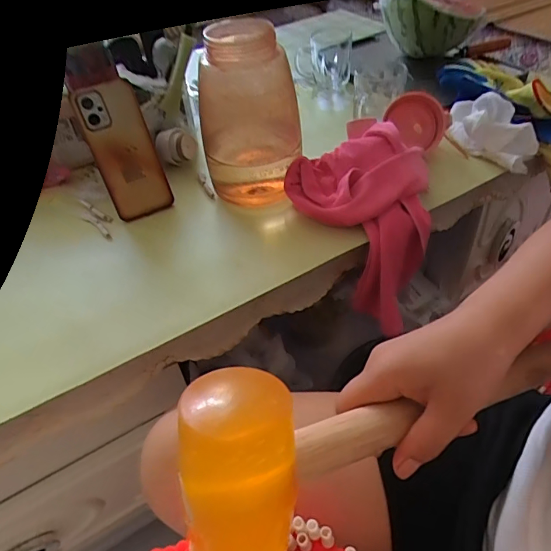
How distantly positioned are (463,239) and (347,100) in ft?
1.095

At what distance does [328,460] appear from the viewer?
0.818 feet

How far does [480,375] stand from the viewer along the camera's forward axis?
10.33 inches

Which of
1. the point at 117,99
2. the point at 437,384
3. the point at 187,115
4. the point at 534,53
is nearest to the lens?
the point at 437,384

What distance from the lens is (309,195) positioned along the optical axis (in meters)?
0.535

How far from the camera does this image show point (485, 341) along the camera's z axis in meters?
0.269

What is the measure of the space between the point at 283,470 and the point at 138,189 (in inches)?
17.61

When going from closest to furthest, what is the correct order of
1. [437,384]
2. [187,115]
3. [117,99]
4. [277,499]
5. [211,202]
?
[277,499] → [437,384] → [117,99] → [211,202] → [187,115]

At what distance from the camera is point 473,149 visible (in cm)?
62.3

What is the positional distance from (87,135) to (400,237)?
406 mm

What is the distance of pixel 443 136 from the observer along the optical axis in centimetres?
62.8

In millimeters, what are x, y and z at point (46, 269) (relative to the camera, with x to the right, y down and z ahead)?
(-293, -8, 552)

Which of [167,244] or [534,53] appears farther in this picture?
[534,53]

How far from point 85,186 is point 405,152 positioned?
469 mm

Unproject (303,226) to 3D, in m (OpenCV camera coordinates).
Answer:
(0.035, -0.062, 0.546)

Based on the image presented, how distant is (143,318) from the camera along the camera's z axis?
0.466 m

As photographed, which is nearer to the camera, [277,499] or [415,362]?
[277,499]

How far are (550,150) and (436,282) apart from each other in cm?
34.9

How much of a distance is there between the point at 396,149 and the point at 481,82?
0.313m

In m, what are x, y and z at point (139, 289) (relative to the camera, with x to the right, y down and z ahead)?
(-0.156, 0.016, 0.496)

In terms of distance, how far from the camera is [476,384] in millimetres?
262

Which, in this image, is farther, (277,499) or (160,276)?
(160,276)

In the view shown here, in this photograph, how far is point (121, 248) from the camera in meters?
0.541
